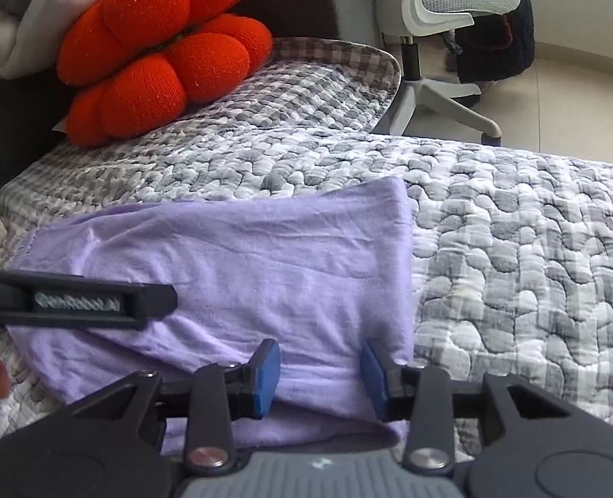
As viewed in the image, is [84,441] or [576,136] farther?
[576,136]

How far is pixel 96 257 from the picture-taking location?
0.259 metres

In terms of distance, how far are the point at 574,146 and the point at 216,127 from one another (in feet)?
3.507

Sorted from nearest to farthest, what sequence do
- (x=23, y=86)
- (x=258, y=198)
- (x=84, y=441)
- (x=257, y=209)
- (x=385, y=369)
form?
(x=84, y=441) < (x=385, y=369) < (x=257, y=209) < (x=258, y=198) < (x=23, y=86)

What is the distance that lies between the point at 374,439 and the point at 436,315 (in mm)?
70

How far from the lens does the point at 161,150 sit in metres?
0.423

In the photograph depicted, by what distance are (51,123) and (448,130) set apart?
1.050 meters

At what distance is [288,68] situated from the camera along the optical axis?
563mm

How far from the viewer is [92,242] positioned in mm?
273

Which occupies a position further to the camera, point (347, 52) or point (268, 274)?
point (347, 52)

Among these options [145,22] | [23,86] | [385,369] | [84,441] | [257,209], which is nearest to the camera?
[84,441]

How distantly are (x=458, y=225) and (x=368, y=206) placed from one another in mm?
56

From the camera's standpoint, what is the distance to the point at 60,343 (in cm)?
19.7

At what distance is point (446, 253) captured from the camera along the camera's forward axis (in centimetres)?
20.2

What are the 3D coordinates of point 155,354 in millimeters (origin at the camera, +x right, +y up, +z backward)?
(-78, -53, -176)

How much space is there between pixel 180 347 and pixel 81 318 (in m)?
0.069

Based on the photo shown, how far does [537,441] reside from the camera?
2.07 inches

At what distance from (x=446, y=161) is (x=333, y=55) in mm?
405

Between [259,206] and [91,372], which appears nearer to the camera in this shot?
[91,372]

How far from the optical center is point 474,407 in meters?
0.082

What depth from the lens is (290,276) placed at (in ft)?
0.670

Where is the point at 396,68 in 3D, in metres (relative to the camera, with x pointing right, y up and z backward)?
(0.140, 0.285, -0.535)

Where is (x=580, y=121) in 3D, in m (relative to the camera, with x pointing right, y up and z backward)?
(0.963, 0.461, -1.016)
